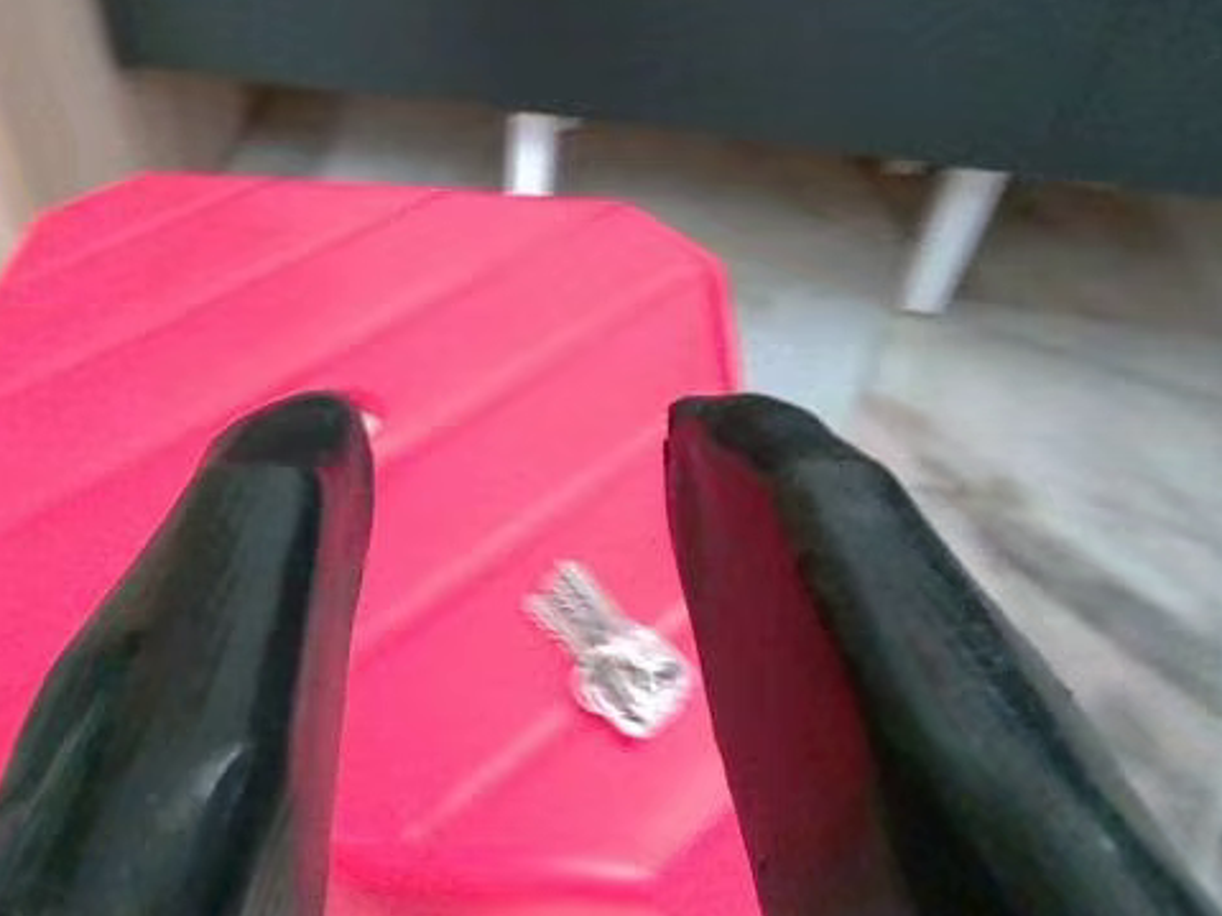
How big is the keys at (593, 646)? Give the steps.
True size ≈ 4.2 cm
Edge pixels: (534, 595), (673, 716)
Size in the image = √((673 − 534)² + (716 − 595)²) = 184 px
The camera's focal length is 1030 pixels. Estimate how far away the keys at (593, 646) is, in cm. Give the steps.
Depth = focal length × true size ÷ size in the image = 1030 × 4.2 ÷ 184 = 23.5 cm
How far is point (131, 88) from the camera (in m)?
0.90
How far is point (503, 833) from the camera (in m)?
0.21
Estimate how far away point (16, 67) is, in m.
0.75
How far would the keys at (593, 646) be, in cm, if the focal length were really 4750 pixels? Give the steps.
Depth = focal length × true size ÷ size in the image = 4750 × 4.2 ÷ 184 = 108.4 cm
